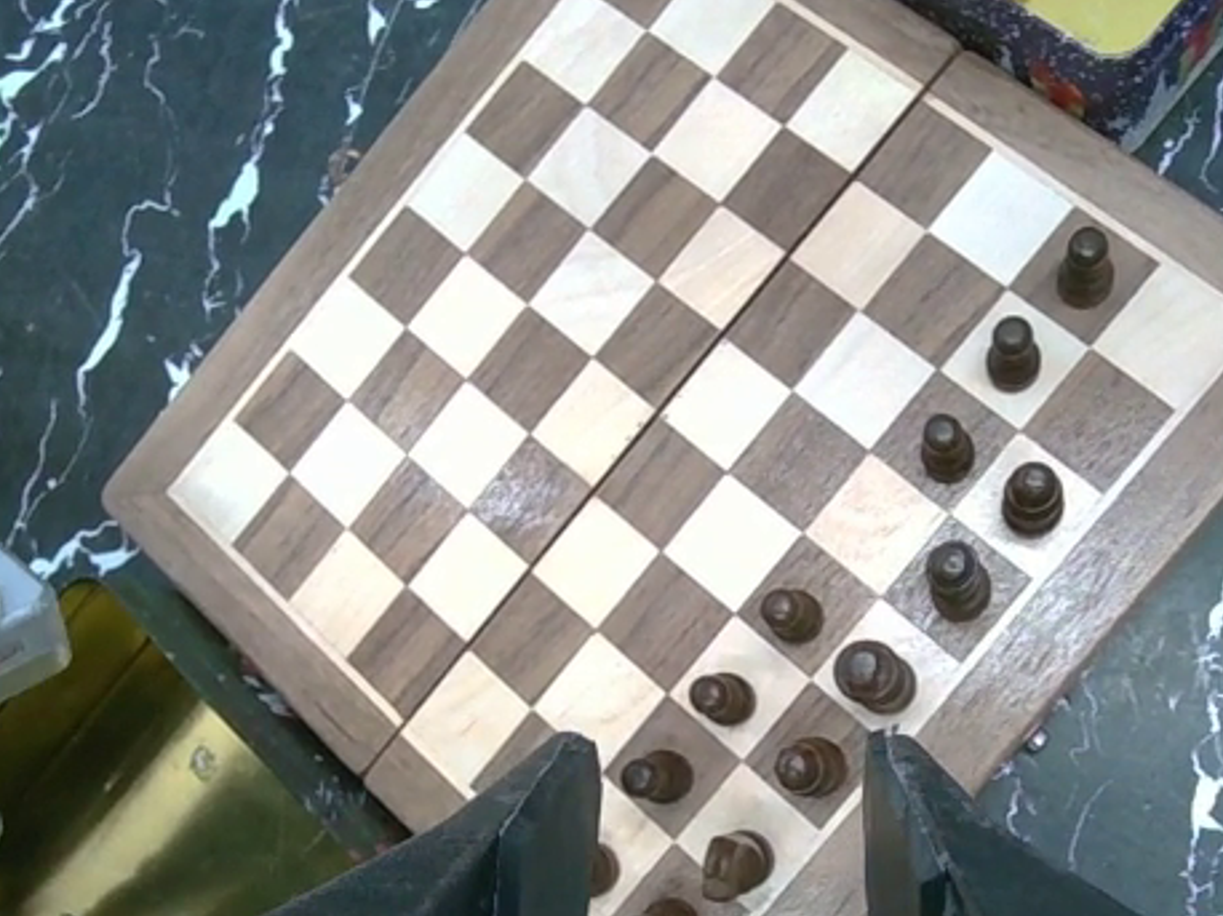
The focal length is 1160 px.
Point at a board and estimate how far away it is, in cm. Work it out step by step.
Pixel: (746, 490)
Opposite edges: (388, 806), (1004, 78)
Apparent span = √((1004 - 388)² + (806 - 78)²) = 954 px
True span ≈ 28.6 cm
Depth = focal length × true span / apparent span = 1160 × 28.6 / 954 = 34.8 cm
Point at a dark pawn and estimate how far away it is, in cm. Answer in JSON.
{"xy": [959, 583], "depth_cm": 28.2}
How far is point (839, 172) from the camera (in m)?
0.347
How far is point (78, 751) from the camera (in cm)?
40.5
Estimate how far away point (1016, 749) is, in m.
0.320
